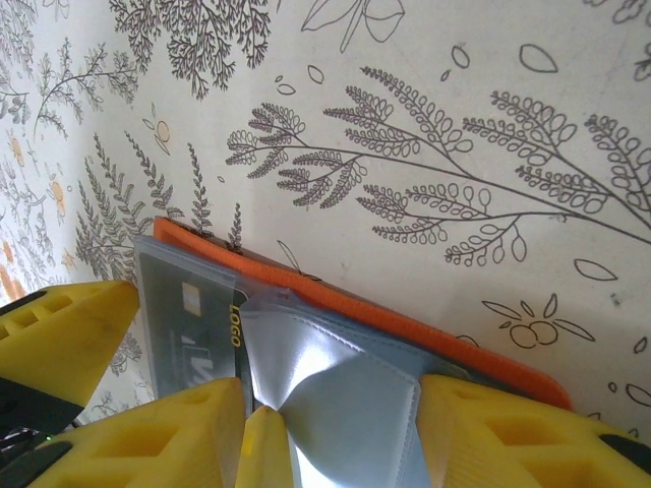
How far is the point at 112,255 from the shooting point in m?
0.20

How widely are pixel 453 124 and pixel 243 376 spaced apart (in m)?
0.10

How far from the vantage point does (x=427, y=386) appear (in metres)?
0.09

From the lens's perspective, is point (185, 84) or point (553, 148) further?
point (185, 84)

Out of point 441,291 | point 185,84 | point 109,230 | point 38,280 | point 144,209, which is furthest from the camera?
point 38,280

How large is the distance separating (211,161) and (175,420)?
8.2 centimetres

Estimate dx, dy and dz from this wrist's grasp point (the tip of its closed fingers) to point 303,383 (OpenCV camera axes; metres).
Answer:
(-0.008, 0.004, 0.020)

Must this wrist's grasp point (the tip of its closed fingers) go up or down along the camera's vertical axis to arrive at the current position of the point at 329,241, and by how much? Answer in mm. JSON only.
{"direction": "up", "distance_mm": 36}

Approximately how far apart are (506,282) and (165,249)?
4.60 inches

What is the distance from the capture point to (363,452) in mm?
105

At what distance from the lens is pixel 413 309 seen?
9.4cm

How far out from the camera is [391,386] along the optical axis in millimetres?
93

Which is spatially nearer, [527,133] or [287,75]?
[527,133]

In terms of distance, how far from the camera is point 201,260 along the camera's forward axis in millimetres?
135

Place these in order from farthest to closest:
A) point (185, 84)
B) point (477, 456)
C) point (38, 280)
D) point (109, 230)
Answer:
point (38, 280), point (109, 230), point (185, 84), point (477, 456)

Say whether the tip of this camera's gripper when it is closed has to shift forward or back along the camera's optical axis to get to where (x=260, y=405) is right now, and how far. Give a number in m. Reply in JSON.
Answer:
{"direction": "forward", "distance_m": 0.038}

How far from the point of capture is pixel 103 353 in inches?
7.16

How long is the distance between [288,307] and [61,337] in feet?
0.38

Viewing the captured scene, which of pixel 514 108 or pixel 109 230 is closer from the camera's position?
pixel 514 108

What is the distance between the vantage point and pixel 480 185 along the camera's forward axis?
7.6 centimetres

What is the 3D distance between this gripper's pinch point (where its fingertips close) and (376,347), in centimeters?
1.5

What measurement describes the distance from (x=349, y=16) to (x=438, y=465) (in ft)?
0.31

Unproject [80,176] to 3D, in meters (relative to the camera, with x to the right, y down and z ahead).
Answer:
(-0.123, -0.033, 0.195)

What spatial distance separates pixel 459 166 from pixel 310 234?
0.146ft

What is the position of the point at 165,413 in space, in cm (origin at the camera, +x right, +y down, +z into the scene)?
(-3.0, 3.1, 7.2)

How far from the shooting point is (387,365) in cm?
9.3

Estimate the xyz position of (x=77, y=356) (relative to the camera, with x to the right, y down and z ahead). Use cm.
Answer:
(-11.1, 5.0, 17.3)
